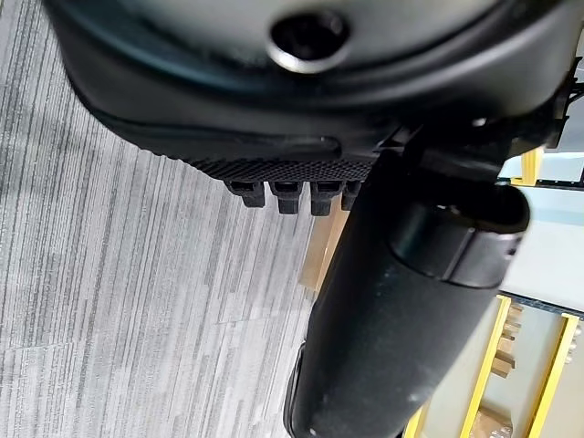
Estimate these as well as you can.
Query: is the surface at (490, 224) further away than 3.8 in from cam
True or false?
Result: false
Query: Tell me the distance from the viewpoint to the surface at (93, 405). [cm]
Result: around 63.8 cm
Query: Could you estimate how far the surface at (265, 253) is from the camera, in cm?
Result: around 96.8 cm
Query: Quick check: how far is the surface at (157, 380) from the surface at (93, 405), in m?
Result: around 0.148 m
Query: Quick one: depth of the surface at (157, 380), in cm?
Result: around 75.6 cm
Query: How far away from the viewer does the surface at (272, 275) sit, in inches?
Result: around 40.5 in
